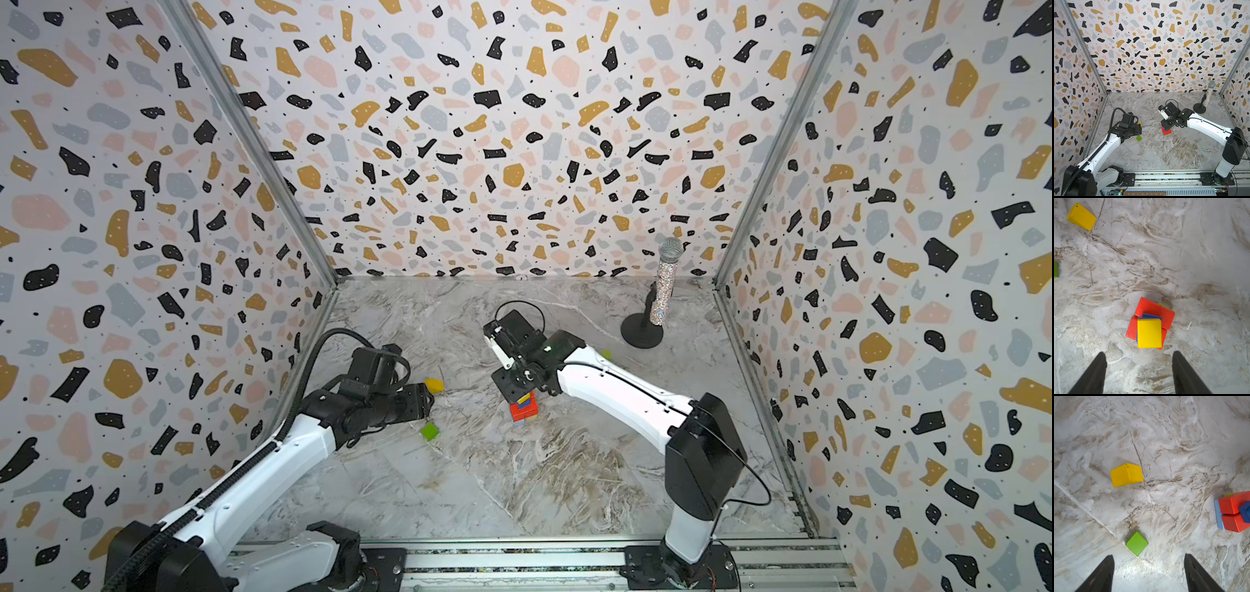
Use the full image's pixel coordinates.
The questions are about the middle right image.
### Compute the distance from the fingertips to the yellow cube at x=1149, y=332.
I estimate 2.5 inches.

